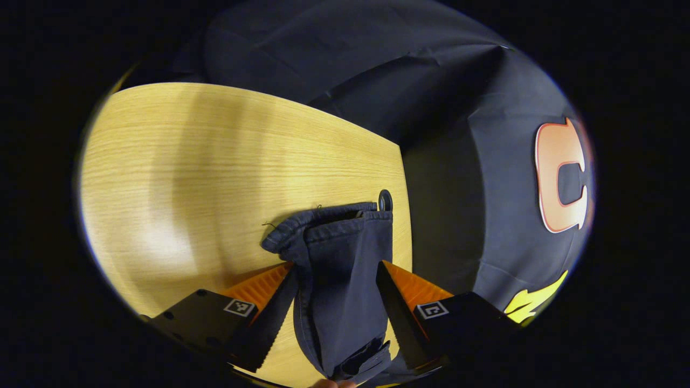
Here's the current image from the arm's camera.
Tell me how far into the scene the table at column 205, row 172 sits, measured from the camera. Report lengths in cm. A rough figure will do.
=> 10 cm.
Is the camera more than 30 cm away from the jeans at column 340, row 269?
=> no
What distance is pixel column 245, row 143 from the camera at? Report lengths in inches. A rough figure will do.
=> Looks like 5 in.
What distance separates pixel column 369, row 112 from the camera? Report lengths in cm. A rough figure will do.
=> 45 cm from the camera.
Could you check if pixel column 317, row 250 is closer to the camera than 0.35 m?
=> yes
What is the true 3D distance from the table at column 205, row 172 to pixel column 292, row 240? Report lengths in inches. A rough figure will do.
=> Around 4 in, point to point.
